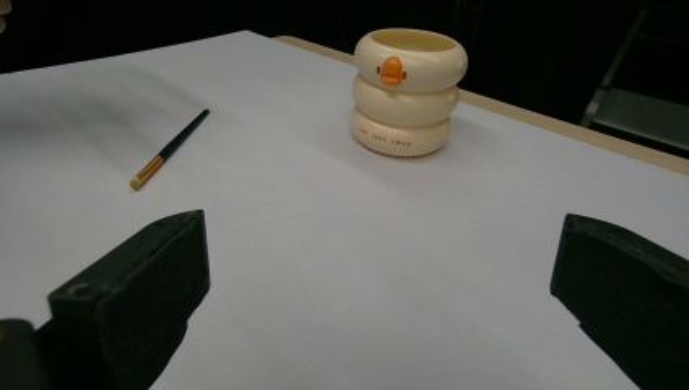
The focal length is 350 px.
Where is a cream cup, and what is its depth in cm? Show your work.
Location: (410, 60)
Edge pixels: (355, 60), (467, 60)
Size in pixels = 467 - 355 = 112 px
True size ≈ 9.7 cm
Depth = focal length * true size / size in pixels = 350 * 9.7 / 112 = 30.3 cm
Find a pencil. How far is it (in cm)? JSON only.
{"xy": [140, 179], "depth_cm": 29.2}
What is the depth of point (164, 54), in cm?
56.4
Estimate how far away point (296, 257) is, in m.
0.240
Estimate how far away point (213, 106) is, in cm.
42.0
